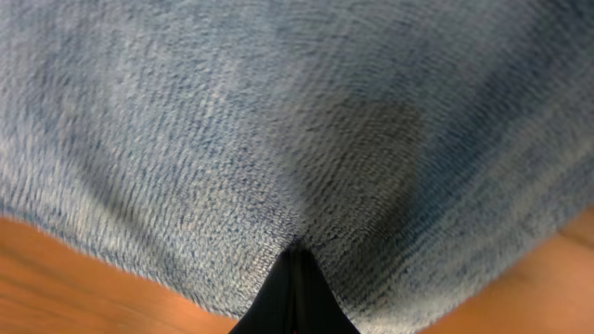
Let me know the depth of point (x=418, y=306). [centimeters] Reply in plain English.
Point (x=418, y=306) sits 9.6 cm from the camera.
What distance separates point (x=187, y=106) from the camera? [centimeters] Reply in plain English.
The camera sees point (x=187, y=106) at a depth of 8.3 cm.
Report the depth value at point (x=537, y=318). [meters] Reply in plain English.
The distance from the camera to point (x=537, y=318) is 0.090 m.
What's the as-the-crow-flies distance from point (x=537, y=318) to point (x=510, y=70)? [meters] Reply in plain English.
The segment joining point (x=537, y=318) and point (x=510, y=70) has a length of 0.074 m.
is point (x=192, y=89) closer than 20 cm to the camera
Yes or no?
Yes
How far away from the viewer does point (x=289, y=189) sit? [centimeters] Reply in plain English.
The camera sees point (x=289, y=189) at a depth of 8.9 cm.
